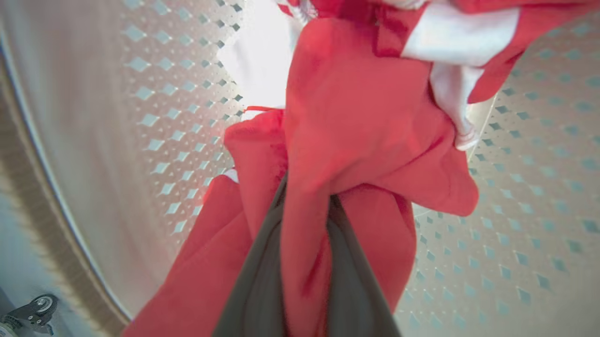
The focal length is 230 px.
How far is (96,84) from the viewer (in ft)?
0.671

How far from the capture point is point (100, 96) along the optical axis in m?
0.206

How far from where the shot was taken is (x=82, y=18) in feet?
0.650

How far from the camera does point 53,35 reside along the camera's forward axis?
0.676 ft

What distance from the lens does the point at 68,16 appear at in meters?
0.199

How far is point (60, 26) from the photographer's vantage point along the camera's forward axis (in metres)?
0.203

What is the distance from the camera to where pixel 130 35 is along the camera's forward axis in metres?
0.190

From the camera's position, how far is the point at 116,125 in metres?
0.231

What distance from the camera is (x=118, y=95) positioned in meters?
0.219
